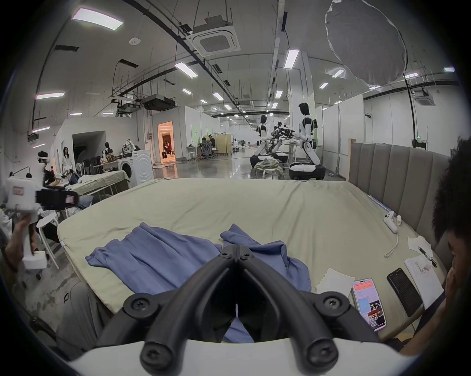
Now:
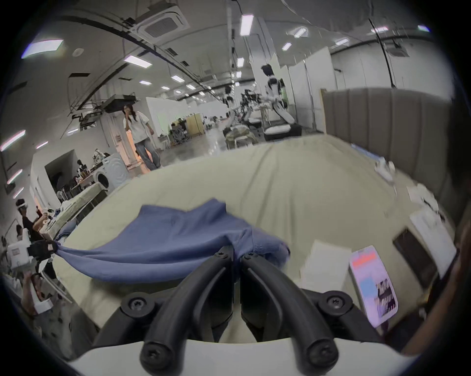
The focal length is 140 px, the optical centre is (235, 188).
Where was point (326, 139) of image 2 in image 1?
[348, 186]
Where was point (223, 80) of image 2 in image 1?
[259, 108]
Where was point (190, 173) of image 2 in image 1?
[222, 192]
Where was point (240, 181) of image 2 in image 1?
[270, 210]
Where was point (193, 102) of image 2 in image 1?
[226, 122]
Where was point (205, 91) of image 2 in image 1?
[240, 114]
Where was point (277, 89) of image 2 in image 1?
[309, 129]
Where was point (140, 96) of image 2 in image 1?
[179, 102]
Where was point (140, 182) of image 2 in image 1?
[168, 185]
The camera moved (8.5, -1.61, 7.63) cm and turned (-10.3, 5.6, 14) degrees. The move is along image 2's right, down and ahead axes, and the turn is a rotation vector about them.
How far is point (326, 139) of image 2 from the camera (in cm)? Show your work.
Same point in image 1: (348, 186)
Lens distortion: too large to triangulate
Estimated depth ≈ 79.9 cm
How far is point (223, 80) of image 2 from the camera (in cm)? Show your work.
Same point in image 1: (259, 108)
Lens distortion: too large to triangulate
Estimated depth ≈ 669.7 cm
